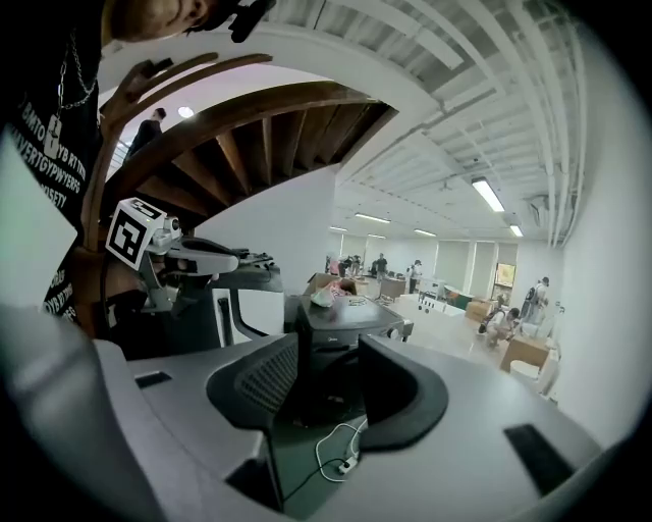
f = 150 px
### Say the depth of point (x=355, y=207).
4.48 metres

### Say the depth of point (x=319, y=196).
2.10 metres

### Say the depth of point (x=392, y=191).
3.00 metres

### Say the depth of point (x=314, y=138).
1.22 metres

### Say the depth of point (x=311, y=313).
0.89 metres

